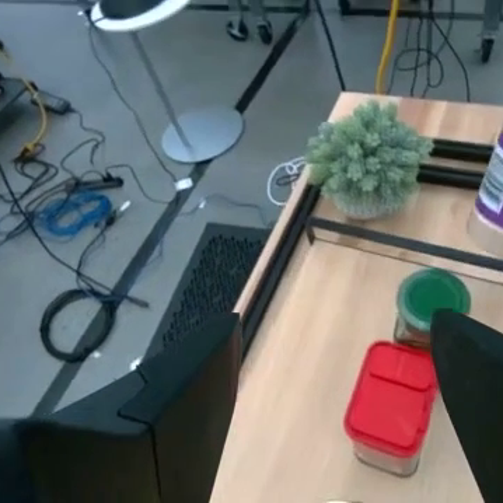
Relative to the hand, does the green-lidded jar fall on the left or right?
Answer:
From what I can see, right.
What forward distance along the gripper's pointing direction separates the fingertips from the green-lidded jar?
Answer:
6.4 inches or so.
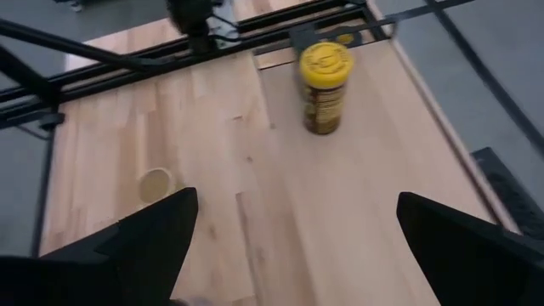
Relative to the hand, does the yellow-lidded jar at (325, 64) fall on the left or right?
Answer:
From what I can see, right.
What forward distance along the gripper's pointing direction separates the fingertips from the yellow-lidded jar?
Answer:
7.0 inches or so.
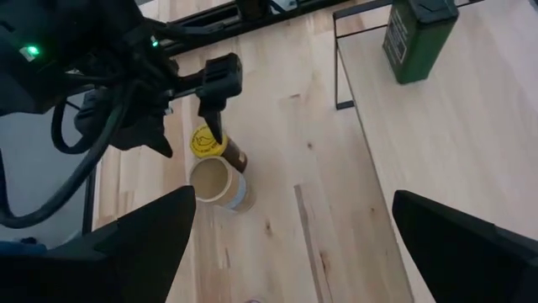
Relative to the hand, does the lid at (206, 147) fall on the left or right?
Answer:
From what I can see, left.
What forward distance along the gripper's pointing direction separates the fingertips from the lid at (206, 147)?
Answer:
9.3 inches or so.
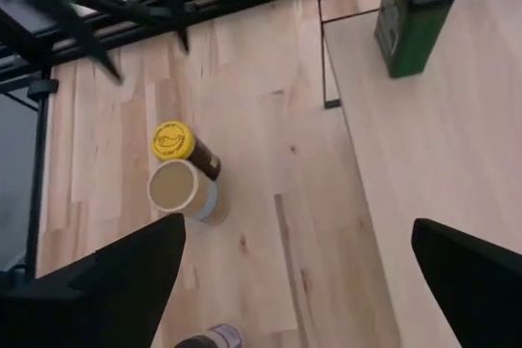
Relative to the hand, does the yellow-lidded jar fall on the left or right?
Answer:
From what I can see, left.
What forward distance along the gripper's pointing direction separates the fingertips from the yellow-lidded jar?
Answer:
9.5 inches or so.
